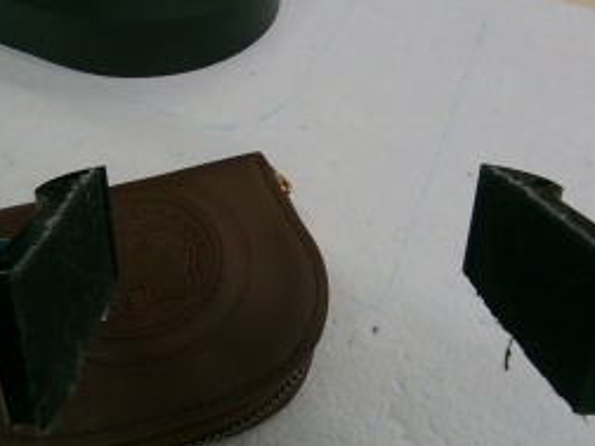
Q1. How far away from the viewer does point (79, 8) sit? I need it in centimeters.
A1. 26.5 cm

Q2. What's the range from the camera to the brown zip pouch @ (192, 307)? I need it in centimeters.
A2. 13.6 cm

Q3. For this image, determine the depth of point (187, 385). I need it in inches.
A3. 4.9 in

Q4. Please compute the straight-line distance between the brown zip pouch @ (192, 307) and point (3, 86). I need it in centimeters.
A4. 16.4 cm

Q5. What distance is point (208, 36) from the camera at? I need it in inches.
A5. 9.3 in

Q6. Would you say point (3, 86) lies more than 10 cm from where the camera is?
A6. yes

